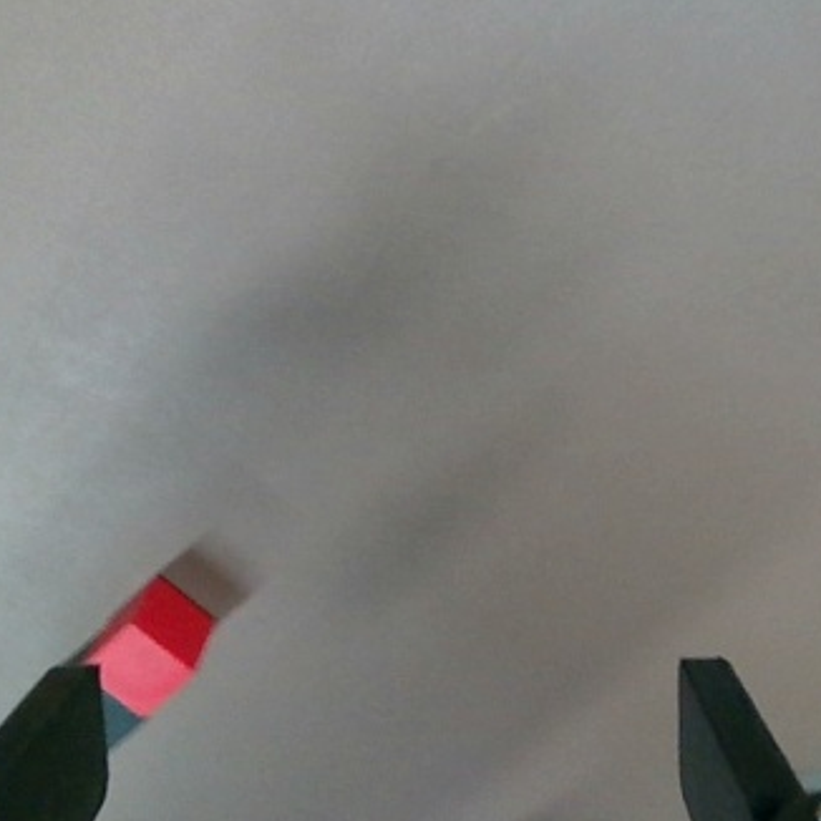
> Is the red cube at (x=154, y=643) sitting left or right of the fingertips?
Left.
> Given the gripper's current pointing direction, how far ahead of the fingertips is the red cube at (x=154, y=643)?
8.9 inches.
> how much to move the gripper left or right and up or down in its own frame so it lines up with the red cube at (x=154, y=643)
4.4 inches to the left, then 3.9 inches down.
